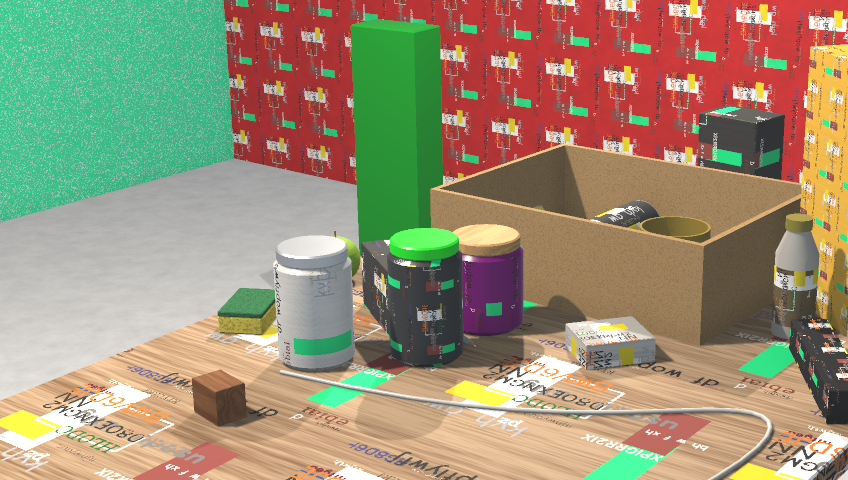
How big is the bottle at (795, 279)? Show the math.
True span ≈ 12.0 cm
Edges: (793, 318), (799, 214)
Apparent span = √((799 - 793)² + (318 - 214)²) = 104 px
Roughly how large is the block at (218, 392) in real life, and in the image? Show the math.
True span ≈ 5.9 cm
Edges: (217, 370), (221, 425)
Apparent span = √((221 - 217)² + (425 - 370)²) = 55 px
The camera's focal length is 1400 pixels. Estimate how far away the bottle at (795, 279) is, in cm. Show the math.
Depth = focal length · true span / apparent span = 1400 · 12.0 / 104 = 161.5 cm
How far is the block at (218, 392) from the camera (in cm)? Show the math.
Depth = focal length · true span / apparent span = 1400 · 5.9 / 55 = 150.2 cm
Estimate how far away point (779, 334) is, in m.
1.62
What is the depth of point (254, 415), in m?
1.45
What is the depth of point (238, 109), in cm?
549.9
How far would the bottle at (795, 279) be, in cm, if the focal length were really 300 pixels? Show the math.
Depth = focal length · true span / apparent span = 300 · 12.0 / 104 = 34.6 cm
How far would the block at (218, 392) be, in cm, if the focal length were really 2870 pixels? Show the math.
Depth = focal length · true span / apparent span = 2870 · 5.9 / 55 = 307.9 cm
